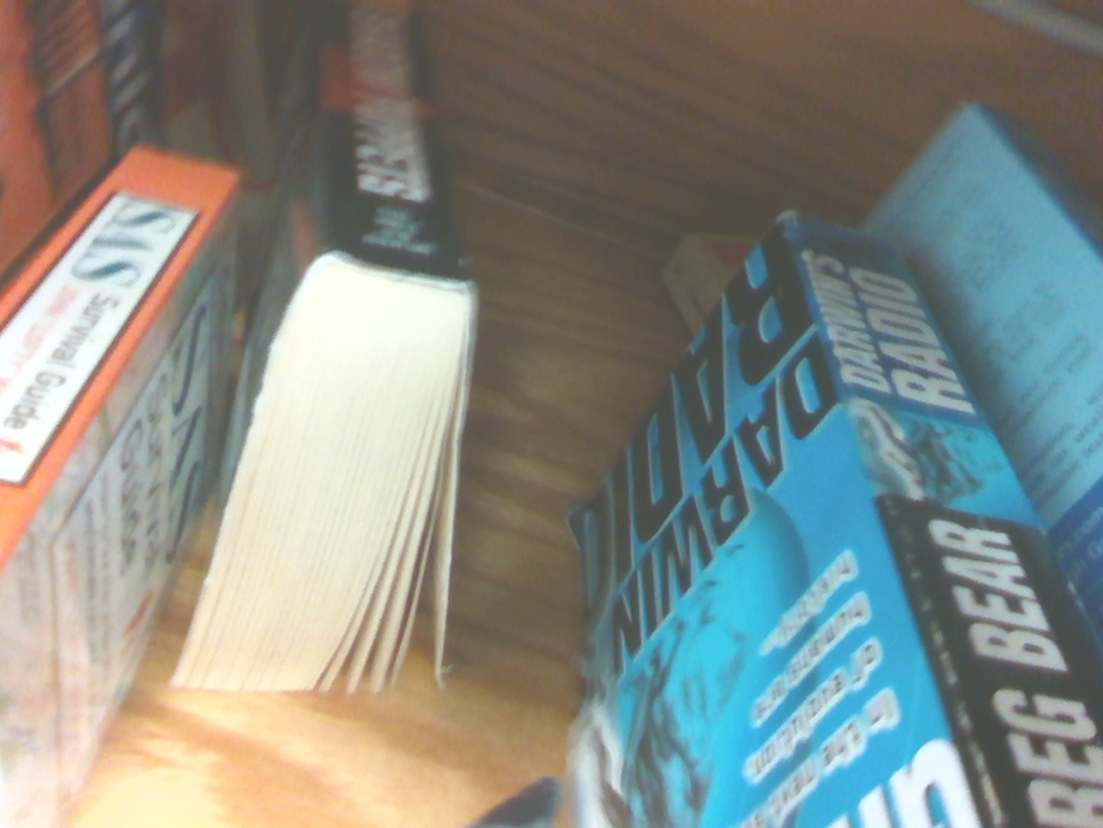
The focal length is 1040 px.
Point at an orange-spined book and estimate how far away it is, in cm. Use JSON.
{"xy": [116, 314], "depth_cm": 16.4}
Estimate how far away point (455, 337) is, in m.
0.165
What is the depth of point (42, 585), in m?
0.141
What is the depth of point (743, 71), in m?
0.351
